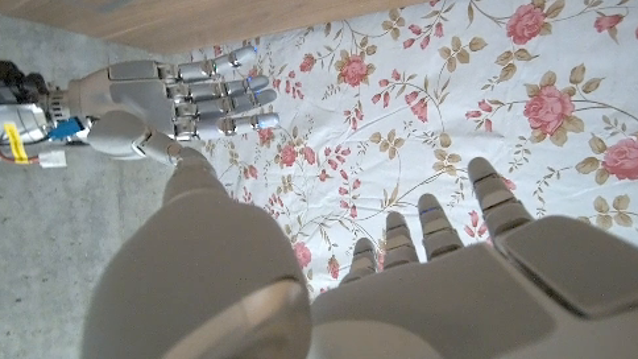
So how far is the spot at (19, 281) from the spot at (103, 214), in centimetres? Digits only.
22.5
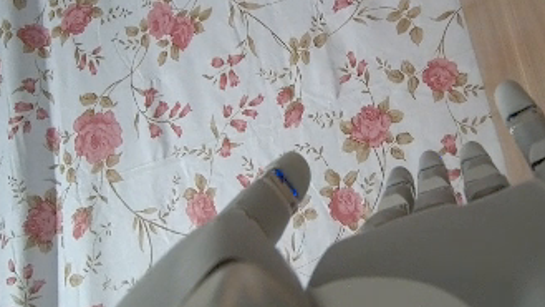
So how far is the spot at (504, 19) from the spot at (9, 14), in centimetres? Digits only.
78.8
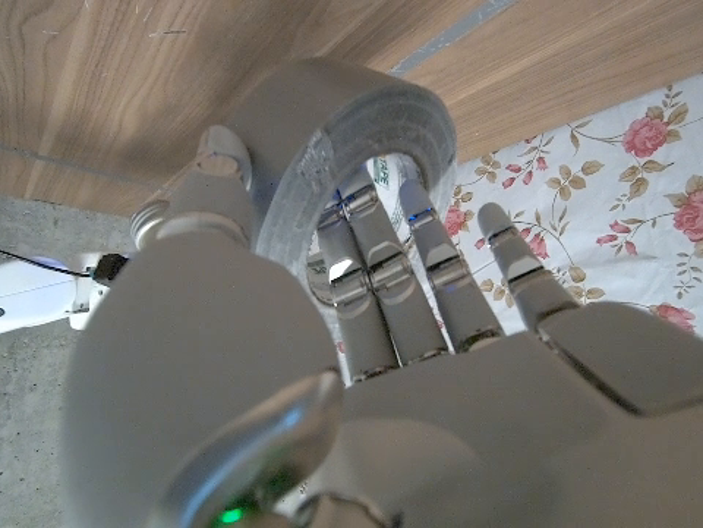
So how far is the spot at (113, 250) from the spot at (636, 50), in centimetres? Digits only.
96.8
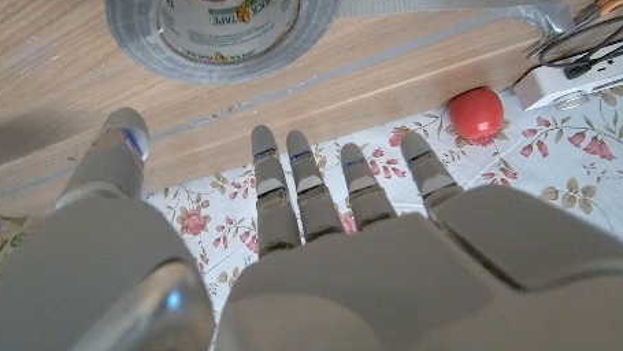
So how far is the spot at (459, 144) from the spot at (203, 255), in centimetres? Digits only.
53.3
